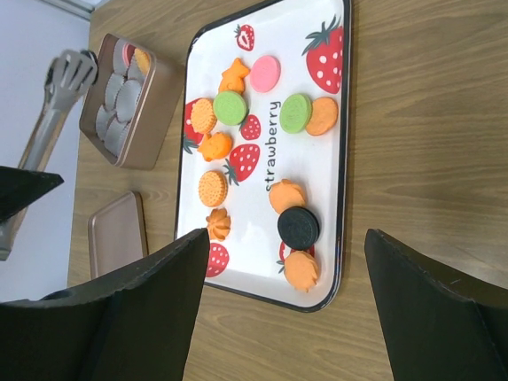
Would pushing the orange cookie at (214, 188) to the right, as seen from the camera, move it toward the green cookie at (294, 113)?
yes
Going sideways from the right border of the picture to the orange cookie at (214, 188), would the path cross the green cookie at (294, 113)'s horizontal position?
yes
